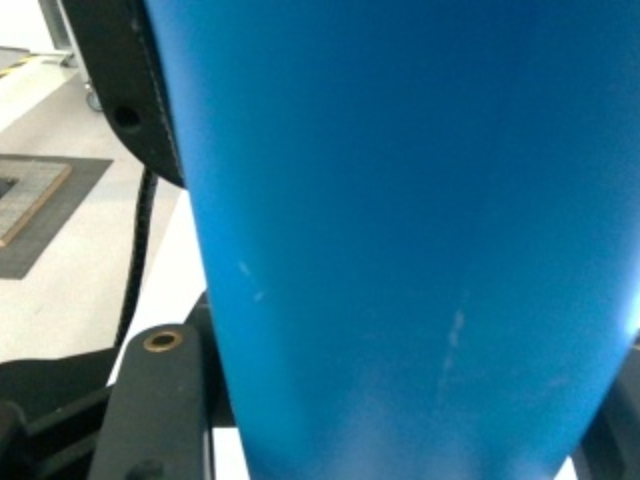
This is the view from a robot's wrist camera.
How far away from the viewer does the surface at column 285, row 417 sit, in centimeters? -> 6.2 cm.
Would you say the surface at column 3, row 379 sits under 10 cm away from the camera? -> No.
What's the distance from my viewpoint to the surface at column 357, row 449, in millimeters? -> 63 mm.
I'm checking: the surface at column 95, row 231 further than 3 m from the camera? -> No.
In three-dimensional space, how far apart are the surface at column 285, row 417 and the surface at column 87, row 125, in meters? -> 2.088 m.
